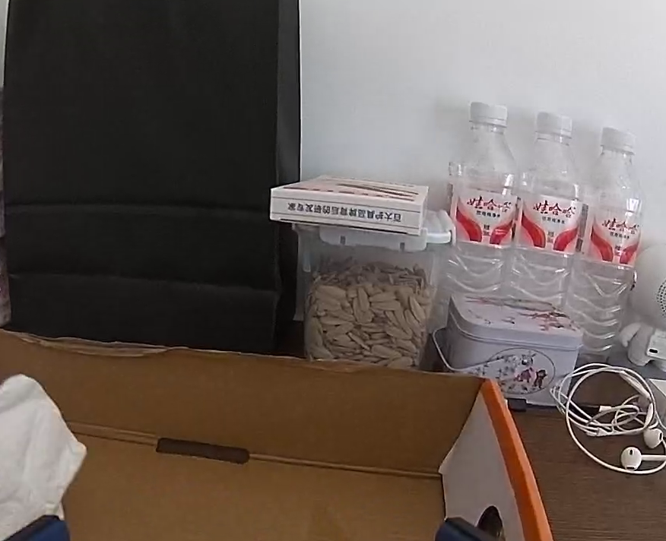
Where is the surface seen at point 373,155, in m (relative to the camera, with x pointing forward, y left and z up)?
(0.524, -0.039, 0.108)

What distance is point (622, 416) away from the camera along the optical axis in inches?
15.97

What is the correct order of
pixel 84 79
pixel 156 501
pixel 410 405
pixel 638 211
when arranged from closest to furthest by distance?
pixel 156 501 → pixel 410 405 → pixel 84 79 → pixel 638 211

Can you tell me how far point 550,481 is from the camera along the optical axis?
1.081 feet

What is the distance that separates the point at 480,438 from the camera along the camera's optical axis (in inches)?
10.98

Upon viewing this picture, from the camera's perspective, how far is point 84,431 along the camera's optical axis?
33.0 cm

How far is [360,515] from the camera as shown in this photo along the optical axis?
0.932 ft

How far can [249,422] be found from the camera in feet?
1.058

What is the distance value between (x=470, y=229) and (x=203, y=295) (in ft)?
0.762

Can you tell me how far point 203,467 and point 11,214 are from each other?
0.308 metres

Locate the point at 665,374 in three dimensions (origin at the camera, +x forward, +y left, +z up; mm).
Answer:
(492, -337, -84)

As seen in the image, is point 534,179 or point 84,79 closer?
point 84,79

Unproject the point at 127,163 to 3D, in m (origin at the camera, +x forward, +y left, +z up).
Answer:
(0.433, 0.162, 0.091)

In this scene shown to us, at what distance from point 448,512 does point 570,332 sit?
0.204 metres

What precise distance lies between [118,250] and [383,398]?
0.266 m

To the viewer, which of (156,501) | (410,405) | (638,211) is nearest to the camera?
(156,501)

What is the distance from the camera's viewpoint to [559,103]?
49.2 cm

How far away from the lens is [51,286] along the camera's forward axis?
0.466 meters

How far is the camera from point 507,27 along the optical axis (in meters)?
0.478

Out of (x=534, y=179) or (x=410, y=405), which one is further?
(x=534, y=179)

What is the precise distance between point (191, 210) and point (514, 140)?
289 mm

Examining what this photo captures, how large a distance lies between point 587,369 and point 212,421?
335 mm

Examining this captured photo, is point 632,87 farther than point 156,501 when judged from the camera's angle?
Yes
